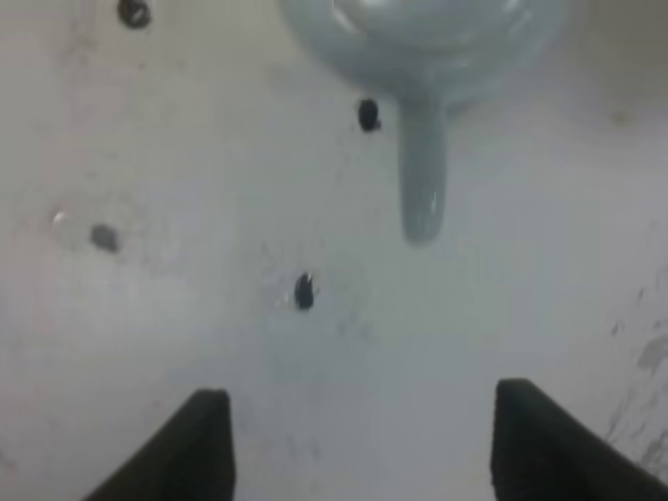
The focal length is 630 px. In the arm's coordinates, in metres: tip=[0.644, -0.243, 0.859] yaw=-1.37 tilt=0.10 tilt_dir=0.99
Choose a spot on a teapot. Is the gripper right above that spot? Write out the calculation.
Teapot: at (418, 25)
Going straight down, the gripper lands at: (355, 237)
Offset right in the picture ≈ 0.018 m
Offset up in the picture ≈ 0.070 m
Picture right, in the arm's axes = (cos(yaw), sin(yaw)) = (cos(-1.37), sin(-1.37)) = (0.199, -0.980)
Picture up, in the arm's axes = (-sin(yaw), cos(yaw)) = (0.980, 0.199)
Move = offset right * picture right + offset up * picture up = 0.018 * (0.199, -0.980) + 0.070 * (0.980, 0.199) = (0.072, -0.004) m
Target = tip + move = (0.644, -0.243) + (0.072, -0.004) = (0.716, -0.247) m
Distance to move = sqrt(0.072^2 + (-0.004)^2) = 0.072 m
Lined up (within 0.02 m)? 0.072 >= 0.02, so no
